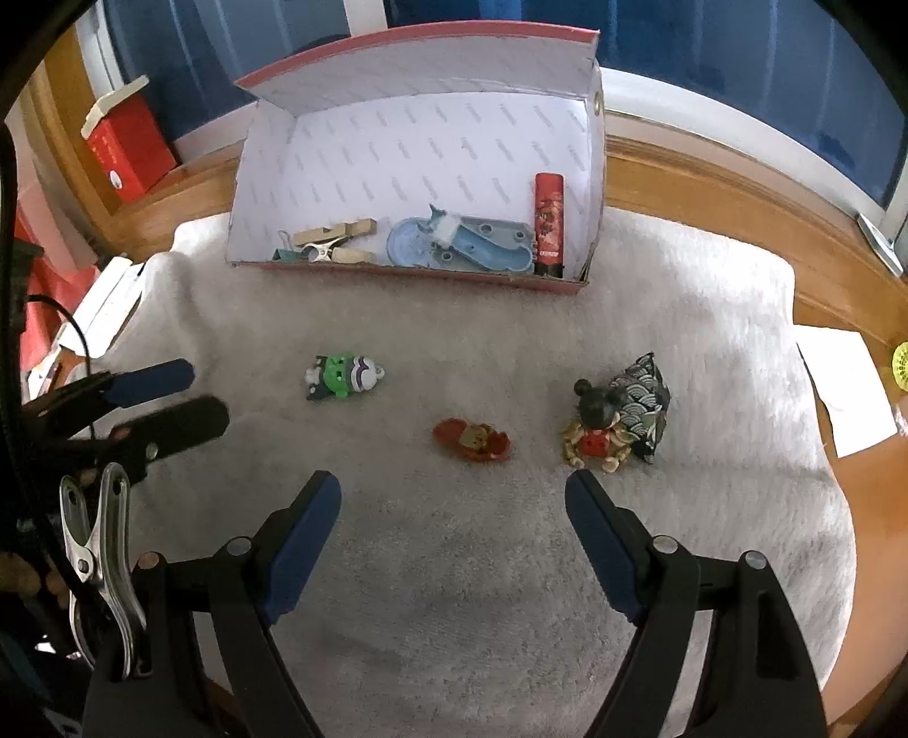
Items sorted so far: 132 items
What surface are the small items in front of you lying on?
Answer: A pale grey fuzzy cloth
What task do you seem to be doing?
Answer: Apparently putting small items into a box
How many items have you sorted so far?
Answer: 132 items
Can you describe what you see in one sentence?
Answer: My gripper's two jaws reach over a pale grey cloth with a few small toy-like items on it, in front of an open box holding a red tube, a wooden clip and some blue plastic pieces.
